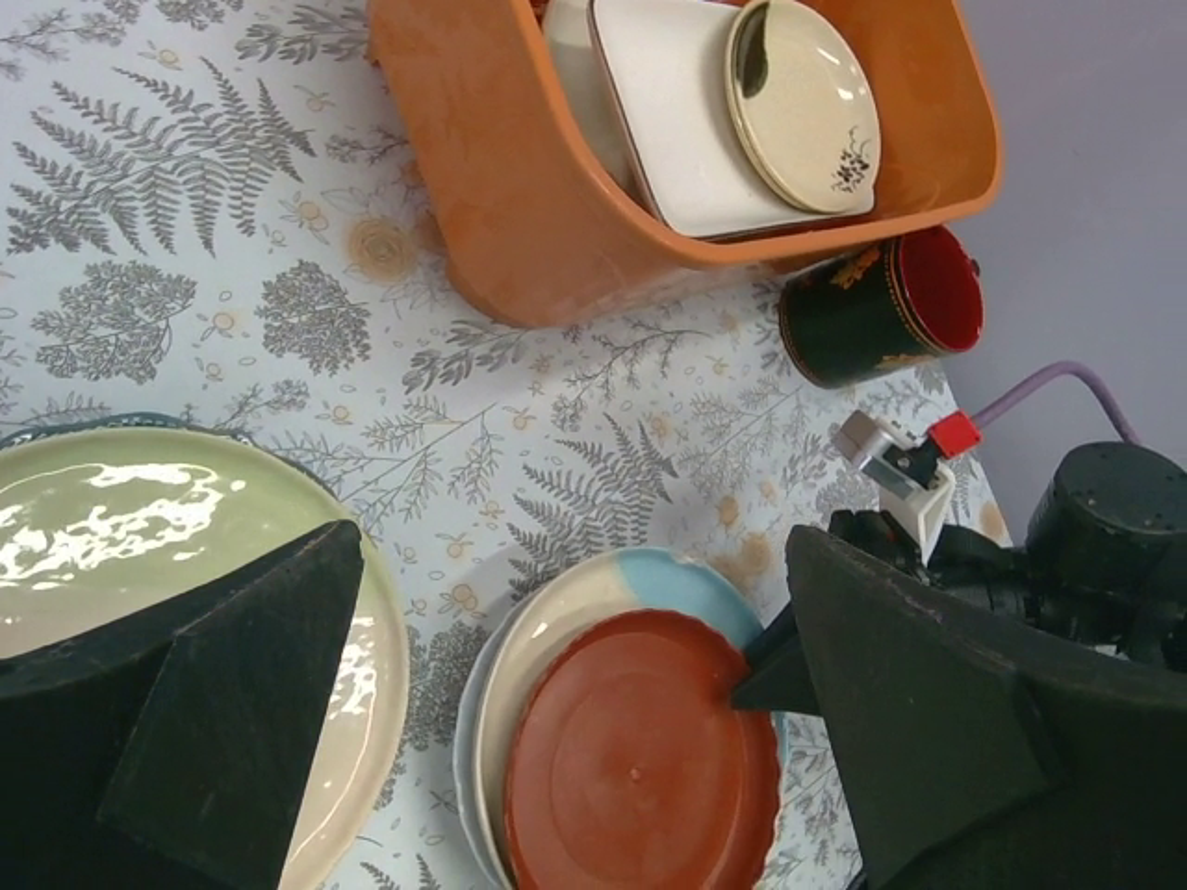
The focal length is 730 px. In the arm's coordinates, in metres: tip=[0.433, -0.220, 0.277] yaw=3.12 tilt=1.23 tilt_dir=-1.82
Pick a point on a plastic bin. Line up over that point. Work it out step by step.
Plastic bin: pixel (549, 245)
Going straight down, the gripper lands at: (291, 609)
Gap right in the picture ≈ 0.070 m
Gap up in the picture ≈ 0.164 m
Picture right, in the arm's axes = (cos(yaw), sin(yaw)) = (cos(3.12), sin(3.12)) = (-1.000, 0.022)
Picture up, in the arm's axes = (-sin(yaw), cos(yaw)) = (-0.022, -1.000)
Move = gap right × picture right + gap up × picture up = 0.070 × (-1.000, 0.022) + 0.164 × (-0.022, -1.000) = (-0.074, -0.162) m
New position = tip + move = (0.433, -0.220) + (-0.074, -0.162) = (0.359, -0.382) m
Distance to move = √((-0.074)² + (-0.162)²) = 0.178 m
Lined up before moving (within 0.02 m)? 0.178 ≥ 0.02, so no
